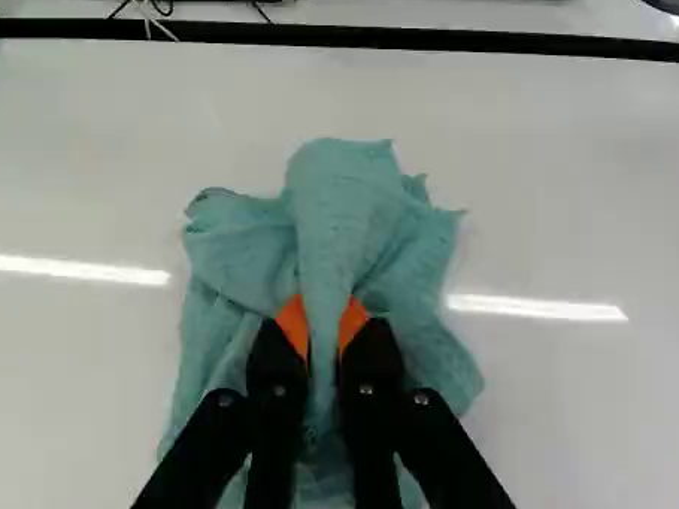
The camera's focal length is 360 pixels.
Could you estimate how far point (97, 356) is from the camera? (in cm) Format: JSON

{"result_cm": 19.9}

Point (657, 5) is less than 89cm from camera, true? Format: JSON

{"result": true}

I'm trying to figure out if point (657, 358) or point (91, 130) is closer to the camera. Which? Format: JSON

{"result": "point (657, 358)"}

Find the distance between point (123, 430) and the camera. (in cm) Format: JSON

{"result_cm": 18.2}

